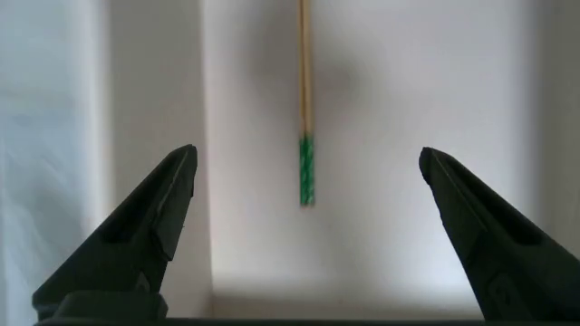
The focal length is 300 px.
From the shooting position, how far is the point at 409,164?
0.275m

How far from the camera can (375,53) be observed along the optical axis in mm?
250

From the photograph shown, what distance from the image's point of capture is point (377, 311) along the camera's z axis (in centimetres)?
32.0

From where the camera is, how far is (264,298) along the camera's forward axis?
1.071 feet

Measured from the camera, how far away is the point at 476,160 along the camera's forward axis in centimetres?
27.0

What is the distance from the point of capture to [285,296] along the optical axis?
327 mm

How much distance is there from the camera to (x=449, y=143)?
0.275m
